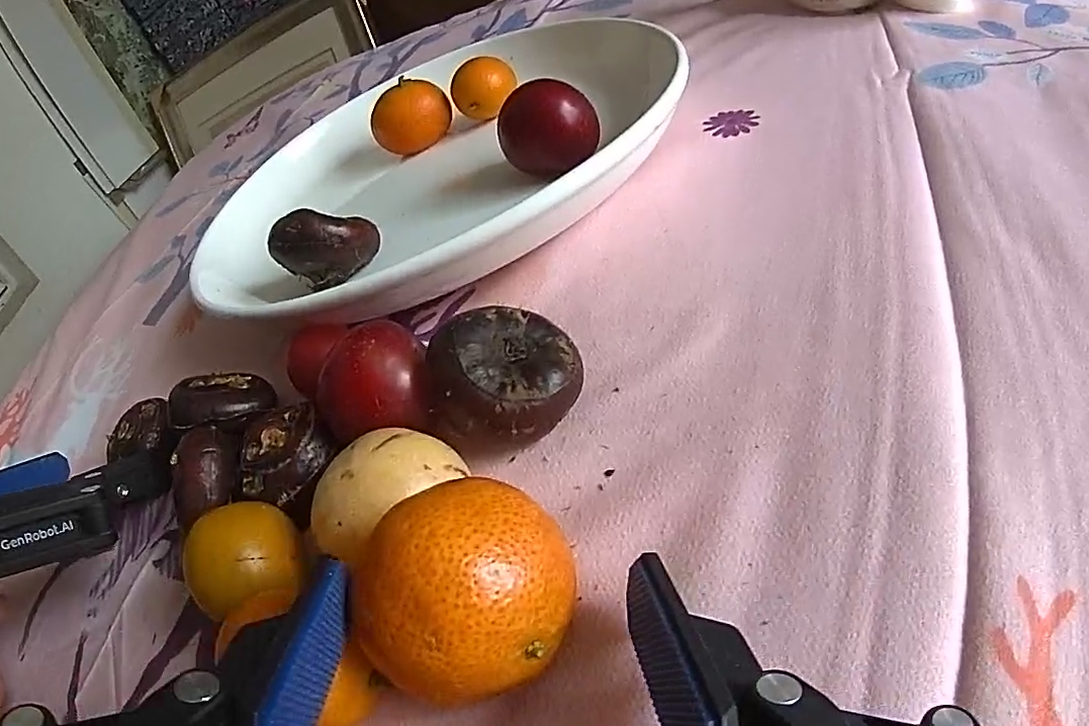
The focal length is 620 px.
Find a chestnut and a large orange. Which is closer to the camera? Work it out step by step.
Chestnut: at (507, 375), depth ~ 16.1 cm
Large orange: at (467, 576), depth ~ 10.8 cm
Depths: 10.8 < 16.1
Closer to the camera: large orange
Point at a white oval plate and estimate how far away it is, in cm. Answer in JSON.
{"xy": [450, 211], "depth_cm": 26.2}
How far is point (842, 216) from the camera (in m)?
0.173
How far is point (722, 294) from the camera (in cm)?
17.6
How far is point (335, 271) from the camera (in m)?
0.239
